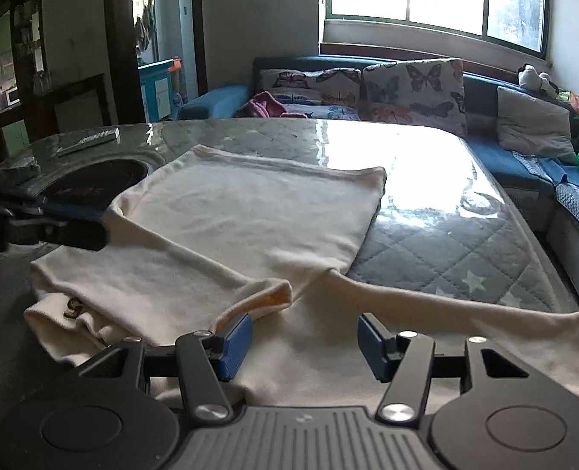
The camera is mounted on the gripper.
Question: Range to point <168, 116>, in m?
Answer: 3.31 m

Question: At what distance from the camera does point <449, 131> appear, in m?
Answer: 1.68 m

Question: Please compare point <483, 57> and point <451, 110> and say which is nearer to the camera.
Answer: point <451, 110>

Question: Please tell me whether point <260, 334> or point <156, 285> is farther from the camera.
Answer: point <156, 285>

